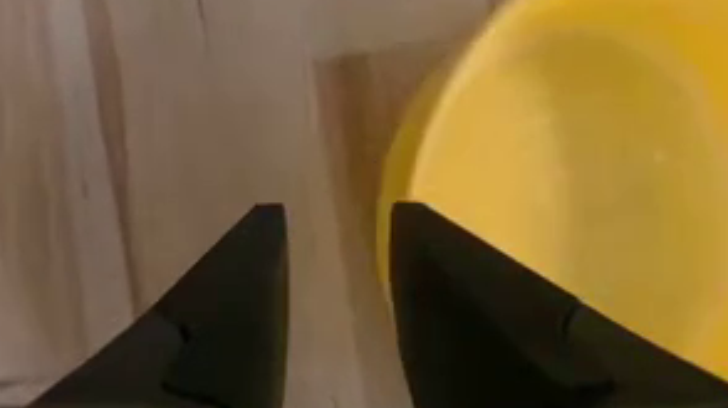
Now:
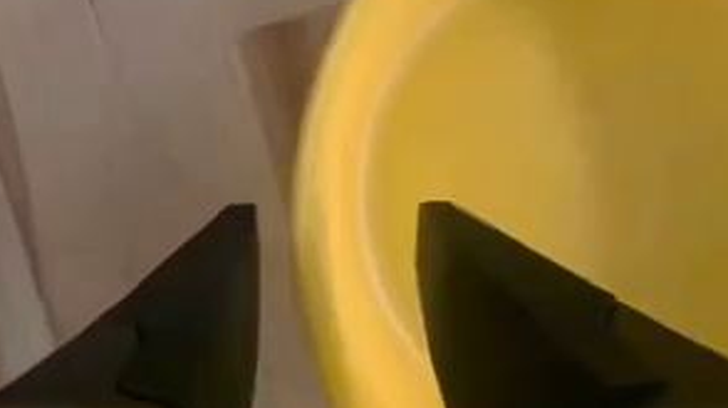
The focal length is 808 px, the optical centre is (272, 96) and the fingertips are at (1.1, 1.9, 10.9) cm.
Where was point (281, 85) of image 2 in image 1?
[343, 107]
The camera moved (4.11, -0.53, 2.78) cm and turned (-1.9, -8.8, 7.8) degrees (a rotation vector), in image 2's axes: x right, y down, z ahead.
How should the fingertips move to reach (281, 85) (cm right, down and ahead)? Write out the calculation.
In image 1: (343, 107)
Lens distortion: small
Corrected for the turn = (343, 107) rotated by (1.9, 8.8, -7.8) degrees = (469, 62)
Disparity in x = 469 − 281 = 188 px
Pixels from centre = 469 − 272 = 197 px
Depth = (focal length × move right − pixels from centre × move ahead) / disparity = (808 × 4.11 − 197 × 2.78) / 188 = (3320.88 − 547.66) / 188 = 2773.22 / 188 = 14.8 cm
Right of the camera = (x − centre x) × depth / focal length = (281 − 272) × 14.8 / 808 = 0.2 cm
Down from the camera = (y − centre y) × depth / focal length = (85 − 96) × 14.8 / 808 = -0.2 cm
Offset = (right, down, depth) − fingertips = (0.2, -0.2, 14.8) − (1.1, 1.9, 10.9) = (-0.9, -2.1, 3.9) cm
Between the fingers? no
